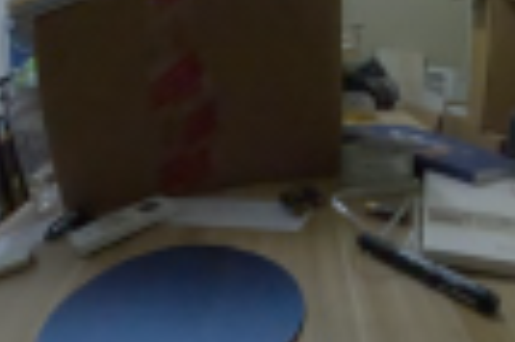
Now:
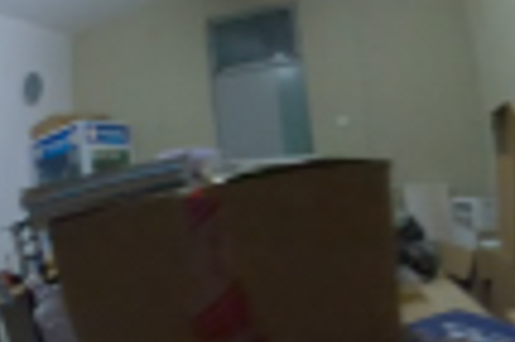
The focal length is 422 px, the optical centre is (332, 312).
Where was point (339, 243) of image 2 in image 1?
[289, 23]
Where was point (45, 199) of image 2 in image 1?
[35, 4]
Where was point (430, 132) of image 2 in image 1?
[411, 5]
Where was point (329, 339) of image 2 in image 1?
[273, 107]
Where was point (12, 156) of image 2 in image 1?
out of view
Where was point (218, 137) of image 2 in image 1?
out of view
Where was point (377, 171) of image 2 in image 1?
out of view
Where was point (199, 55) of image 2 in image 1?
out of view
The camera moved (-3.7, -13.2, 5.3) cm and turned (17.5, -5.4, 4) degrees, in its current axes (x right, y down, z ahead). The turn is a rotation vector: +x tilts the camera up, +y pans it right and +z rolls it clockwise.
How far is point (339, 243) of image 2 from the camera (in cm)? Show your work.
In image 1: (289, 23)
Lens distortion: too large to triangulate
Depth by eye: about 47.4 cm
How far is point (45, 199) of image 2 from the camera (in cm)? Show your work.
In image 1: (35, 4)
Lens distortion: too large to triangulate
Depth by eye: about 43.1 cm
